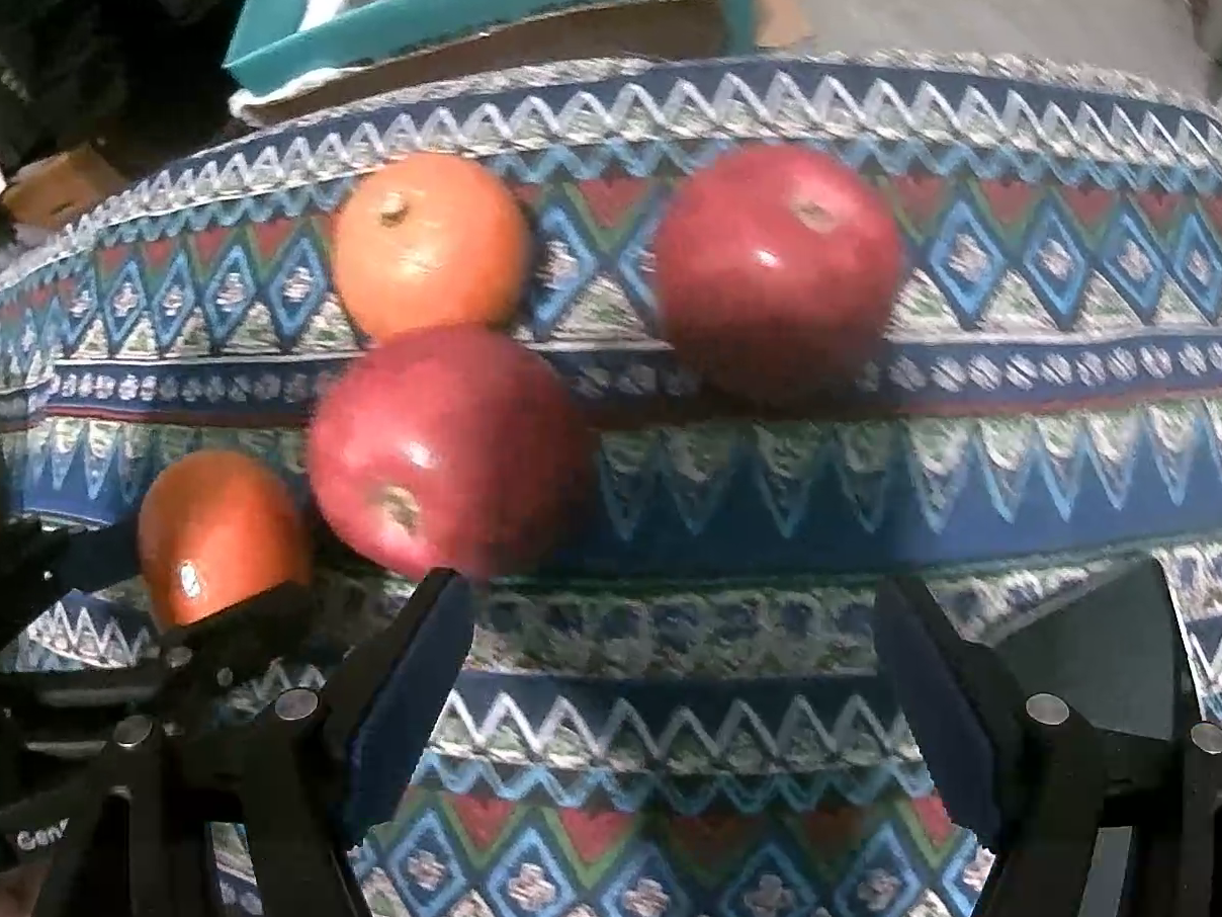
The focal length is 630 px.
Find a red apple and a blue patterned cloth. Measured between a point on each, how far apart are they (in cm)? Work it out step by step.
Red apple: at (775, 247), depth ≈ 14.0 cm
Blue patterned cloth: at (674, 841), depth ≈ 15.5 cm
Offset in the image plane ≈ 16.7 cm
Depth offset = 15.5 − 14.0 = 1.5 cm
Distance = √(offset in the image plane² + depth offset²) = √(16.7² + 1.5²) = 16.8 cm
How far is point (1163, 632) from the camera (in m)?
0.149
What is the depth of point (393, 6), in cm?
27.9
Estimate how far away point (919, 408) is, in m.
0.190
